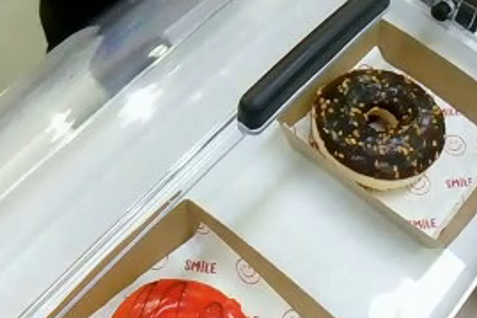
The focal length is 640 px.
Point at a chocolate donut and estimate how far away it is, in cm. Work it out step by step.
Location: (375, 121)
Edge pixels: (334, 82), (423, 171)
Apparent size = sqrt((423 - 334)**2 + (171 - 82)**2) = 126 px
Real size ~ 8.9 cm
Distance from the camera = focal length * real size / apparent size = 640 * 8.9 / 126 = 45.2 cm
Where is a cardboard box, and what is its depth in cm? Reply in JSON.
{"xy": [403, 50], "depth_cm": 48.3}
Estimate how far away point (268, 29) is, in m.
0.27
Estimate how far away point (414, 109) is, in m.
0.44
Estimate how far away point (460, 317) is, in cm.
42.0
